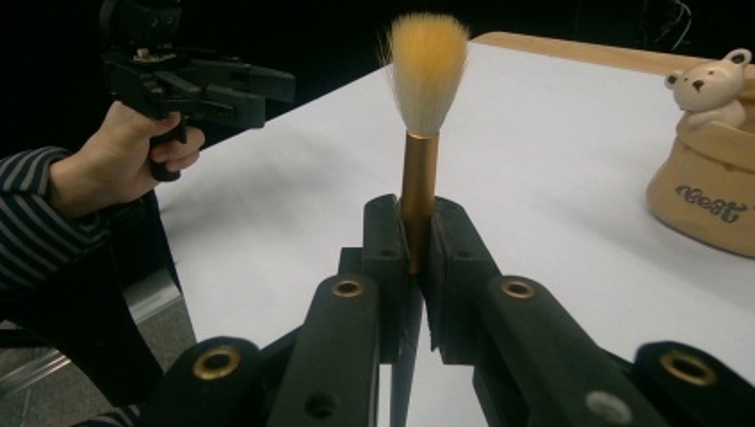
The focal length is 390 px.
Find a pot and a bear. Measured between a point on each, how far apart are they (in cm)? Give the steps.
Pot: at (706, 182), depth ≈ 21.3 cm
Bear: at (707, 86), depth ≈ 19.4 cm
Gap in the image plane ≈ 5.0 cm
Depth gap = 21.3 − 19.4 = 1.9 cm
Distance = √(gap in the image plane² + depth gap²) = √(5.0² + 1.9²) = 5.3 cm
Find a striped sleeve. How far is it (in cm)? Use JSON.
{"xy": [34, 228], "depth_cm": 30.8}
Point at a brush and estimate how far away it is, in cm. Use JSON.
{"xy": [421, 134], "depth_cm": 8.6}
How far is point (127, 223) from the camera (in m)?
0.365
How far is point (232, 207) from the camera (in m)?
0.391
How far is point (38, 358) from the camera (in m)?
1.272
